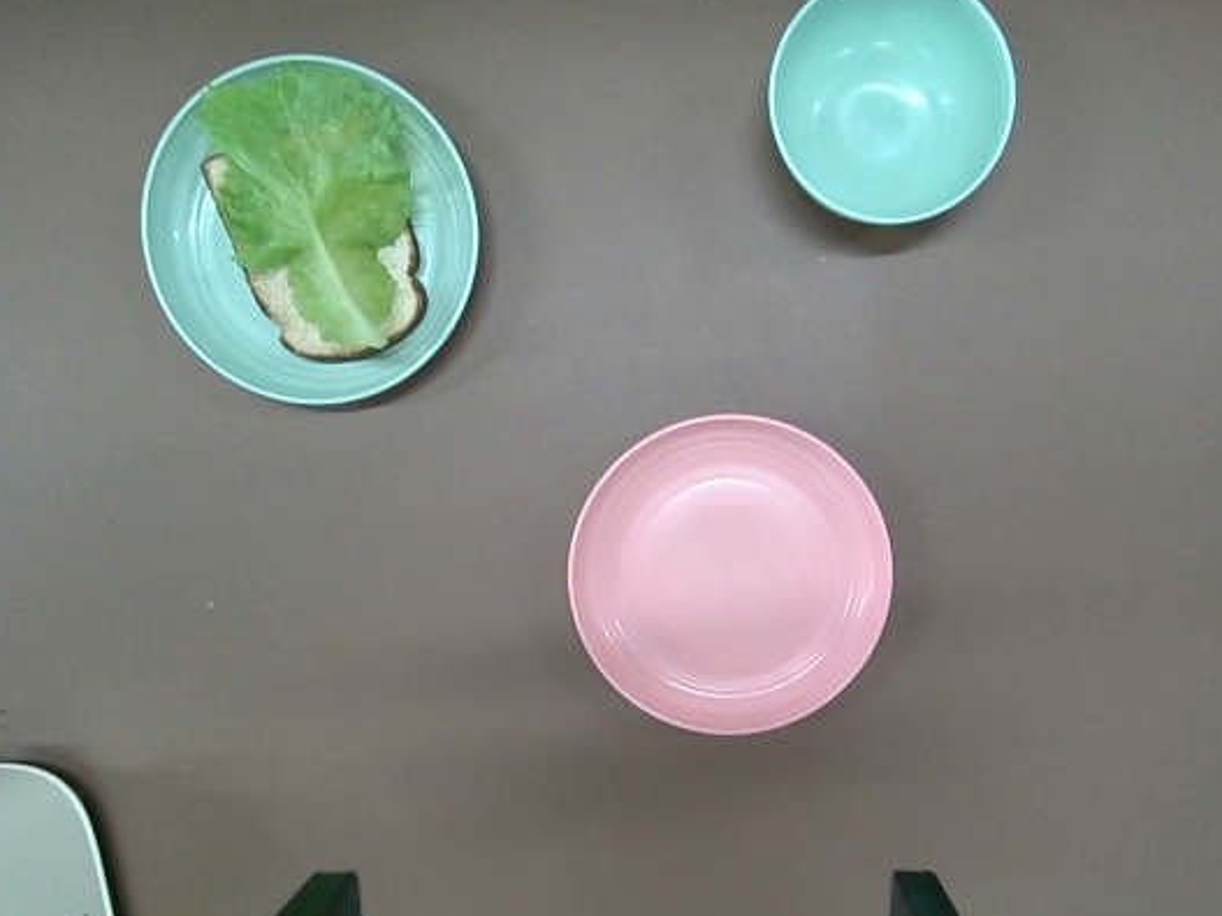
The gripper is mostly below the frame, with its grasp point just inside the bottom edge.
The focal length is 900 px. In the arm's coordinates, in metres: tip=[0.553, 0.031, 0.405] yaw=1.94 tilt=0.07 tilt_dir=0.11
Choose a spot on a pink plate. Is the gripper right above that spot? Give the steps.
Pink plate: pixel (731, 560)
Where the gripper would land: (679, 552)
Gap right in the picture ≈ 0.033 m
Gap up in the picture ≈ -0.006 m
Picture right, in the arm's axes = (cos(yaw), sin(yaw)) = (cos(1.94), sin(1.94)) = (-0.361, 0.933)
Picture up, in the arm's axes = (-sin(yaw), cos(yaw)) = (-0.933, -0.361)
Move = gap right × picture right + gap up × picture up = 0.033 × (-0.361, 0.933) + (-0.006) × (-0.933, -0.361) = (-0.006, 0.033) m
Target = tip + move = (0.553, 0.031) + (-0.006, 0.033) = (0.547, 0.064) m
Distance to move = √((-0.006)² + 0.033²) = 0.034 m
Lined up (within 0.02 m)? 0.034 ≥ 0.02, so no
